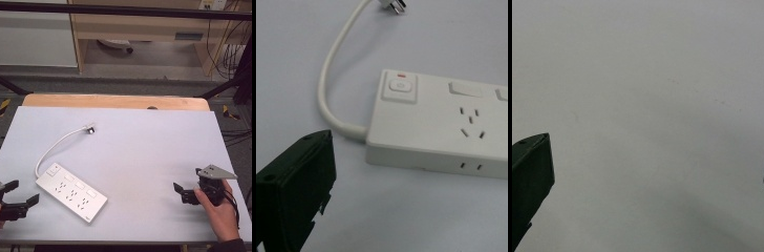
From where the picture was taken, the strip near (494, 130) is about 17 centimeters away.
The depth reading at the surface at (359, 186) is 16 centimeters.
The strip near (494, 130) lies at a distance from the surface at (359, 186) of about 11 centimeters.
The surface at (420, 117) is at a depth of 17 centimeters.
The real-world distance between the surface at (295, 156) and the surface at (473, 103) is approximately 15 centimeters.
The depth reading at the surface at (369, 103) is 21 centimeters.
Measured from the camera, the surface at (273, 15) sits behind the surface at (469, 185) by 14 centimeters.
